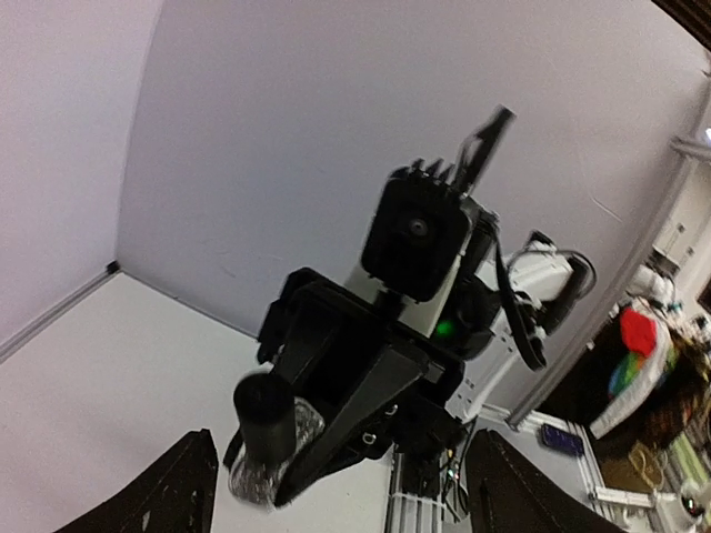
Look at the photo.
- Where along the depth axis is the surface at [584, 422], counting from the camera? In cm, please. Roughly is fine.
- around 127 cm
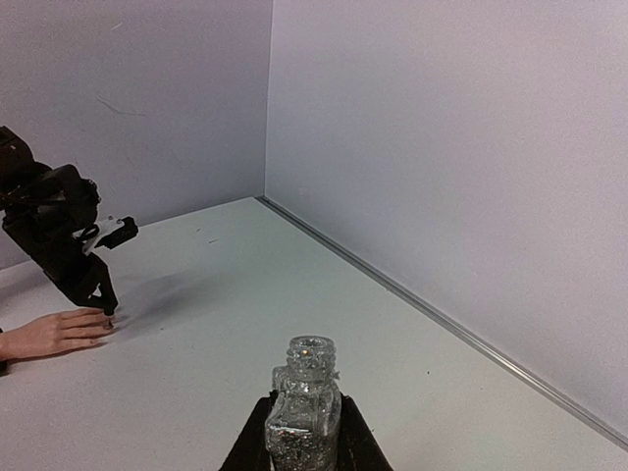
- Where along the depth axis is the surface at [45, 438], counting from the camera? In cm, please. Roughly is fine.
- around 28 cm
